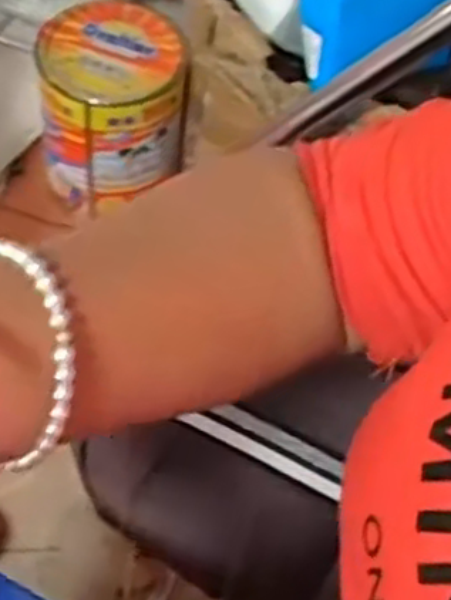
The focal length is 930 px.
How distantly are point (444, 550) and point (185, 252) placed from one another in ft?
0.343

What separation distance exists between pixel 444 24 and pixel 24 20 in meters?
0.654

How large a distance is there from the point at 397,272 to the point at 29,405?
0.129 m

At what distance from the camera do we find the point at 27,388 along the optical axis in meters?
0.228

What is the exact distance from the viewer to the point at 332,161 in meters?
0.324

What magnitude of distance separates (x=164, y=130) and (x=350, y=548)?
707 millimetres

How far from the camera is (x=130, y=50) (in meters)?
0.918

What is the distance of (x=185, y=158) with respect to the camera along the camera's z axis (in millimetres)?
983

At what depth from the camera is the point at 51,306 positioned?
234 mm

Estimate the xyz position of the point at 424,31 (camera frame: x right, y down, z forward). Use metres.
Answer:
(0.152, -0.205, 0.693)

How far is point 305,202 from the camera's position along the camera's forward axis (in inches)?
12.38

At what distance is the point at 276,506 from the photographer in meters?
0.486

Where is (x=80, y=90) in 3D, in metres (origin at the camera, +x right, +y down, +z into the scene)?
(-0.141, -0.202, 0.877)

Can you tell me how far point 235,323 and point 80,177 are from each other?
2.331 feet

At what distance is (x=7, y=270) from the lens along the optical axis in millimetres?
237

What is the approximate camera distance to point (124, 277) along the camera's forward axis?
0.258 metres

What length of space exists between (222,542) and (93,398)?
0.263 m

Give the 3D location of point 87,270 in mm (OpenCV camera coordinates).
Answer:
(-37, -8, 251)
